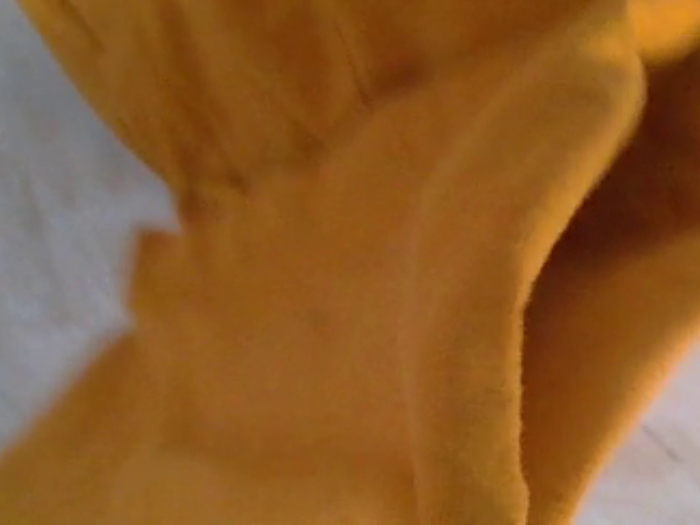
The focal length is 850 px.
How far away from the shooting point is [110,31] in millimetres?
298

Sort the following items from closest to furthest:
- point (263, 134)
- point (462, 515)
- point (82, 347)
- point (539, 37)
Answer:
point (462, 515) < point (539, 37) < point (263, 134) < point (82, 347)

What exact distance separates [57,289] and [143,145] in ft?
0.518

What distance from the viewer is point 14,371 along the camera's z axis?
544 millimetres

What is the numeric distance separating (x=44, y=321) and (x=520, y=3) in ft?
1.177

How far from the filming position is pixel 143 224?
0.360 metres

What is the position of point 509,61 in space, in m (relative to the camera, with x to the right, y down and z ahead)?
(0.037, -0.047, 0.198)

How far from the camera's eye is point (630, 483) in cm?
26.6

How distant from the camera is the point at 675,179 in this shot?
0.597 ft

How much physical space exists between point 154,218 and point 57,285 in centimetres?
11.5

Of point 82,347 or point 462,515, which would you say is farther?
point 82,347

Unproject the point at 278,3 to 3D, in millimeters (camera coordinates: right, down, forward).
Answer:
(-19, -72, 244)

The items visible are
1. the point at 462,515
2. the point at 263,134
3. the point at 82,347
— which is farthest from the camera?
the point at 82,347

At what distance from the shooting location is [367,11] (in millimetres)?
223

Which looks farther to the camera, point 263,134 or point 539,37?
point 263,134

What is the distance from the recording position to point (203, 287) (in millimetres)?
283

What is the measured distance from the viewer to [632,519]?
0.899 feet

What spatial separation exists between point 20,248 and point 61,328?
48 mm

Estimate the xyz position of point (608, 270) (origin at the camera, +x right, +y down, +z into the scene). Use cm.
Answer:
(5.4, 0.2, 17.3)

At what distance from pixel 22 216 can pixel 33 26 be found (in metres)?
0.126

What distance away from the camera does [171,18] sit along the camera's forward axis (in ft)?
0.904
